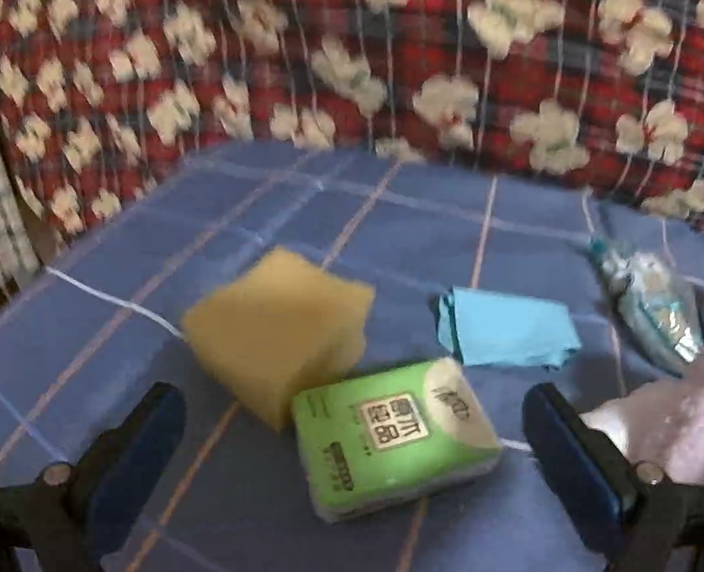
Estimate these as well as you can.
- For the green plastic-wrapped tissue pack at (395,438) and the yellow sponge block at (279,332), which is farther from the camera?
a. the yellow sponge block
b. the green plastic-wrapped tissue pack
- a
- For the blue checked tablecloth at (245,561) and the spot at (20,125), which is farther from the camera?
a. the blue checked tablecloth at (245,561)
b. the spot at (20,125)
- b
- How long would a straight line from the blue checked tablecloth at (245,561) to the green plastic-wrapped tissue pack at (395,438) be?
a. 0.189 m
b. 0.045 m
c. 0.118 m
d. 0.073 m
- d
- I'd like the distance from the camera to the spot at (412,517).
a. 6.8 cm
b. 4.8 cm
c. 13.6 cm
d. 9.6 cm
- c
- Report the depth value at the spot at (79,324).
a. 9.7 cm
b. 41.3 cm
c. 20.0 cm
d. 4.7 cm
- c
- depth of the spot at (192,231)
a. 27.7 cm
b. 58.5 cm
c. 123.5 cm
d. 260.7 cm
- a
